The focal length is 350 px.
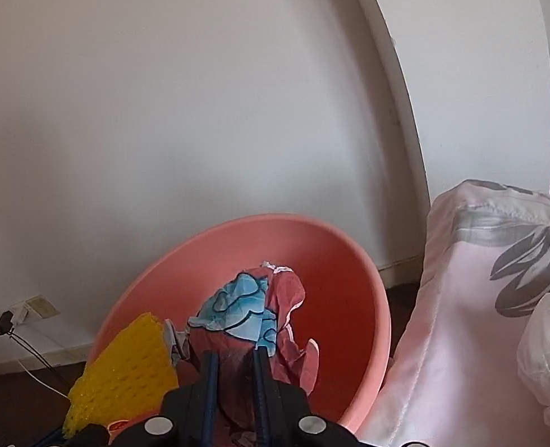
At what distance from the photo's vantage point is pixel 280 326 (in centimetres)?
13.3

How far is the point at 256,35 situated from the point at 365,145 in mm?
263

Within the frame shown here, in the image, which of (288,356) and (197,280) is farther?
(197,280)

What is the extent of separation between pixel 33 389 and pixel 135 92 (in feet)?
3.880

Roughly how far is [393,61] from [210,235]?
0.353m

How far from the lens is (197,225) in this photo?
0.694 meters

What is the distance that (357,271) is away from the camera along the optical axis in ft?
0.692

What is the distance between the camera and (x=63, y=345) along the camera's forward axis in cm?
96.4

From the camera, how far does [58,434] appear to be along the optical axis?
12.9 centimetres

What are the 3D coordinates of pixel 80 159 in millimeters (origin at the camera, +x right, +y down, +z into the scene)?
(-369, -135, 588)

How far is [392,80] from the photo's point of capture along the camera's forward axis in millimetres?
481

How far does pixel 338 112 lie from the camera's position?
557mm

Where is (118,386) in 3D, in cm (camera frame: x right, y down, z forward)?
(-7.9, 8.2, 14.9)

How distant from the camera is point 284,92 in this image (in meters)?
0.538

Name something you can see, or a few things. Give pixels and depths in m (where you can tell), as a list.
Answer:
- yellow foam net (124,372)
- floral sheet (455,293): 0.189 m
- pink basin (354,282): 0.219 m
- crumpled wrapper (253,315): 0.126 m

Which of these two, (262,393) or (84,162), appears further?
(84,162)

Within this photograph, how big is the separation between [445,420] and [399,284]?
671 mm

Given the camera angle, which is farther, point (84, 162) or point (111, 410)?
point (84, 162)
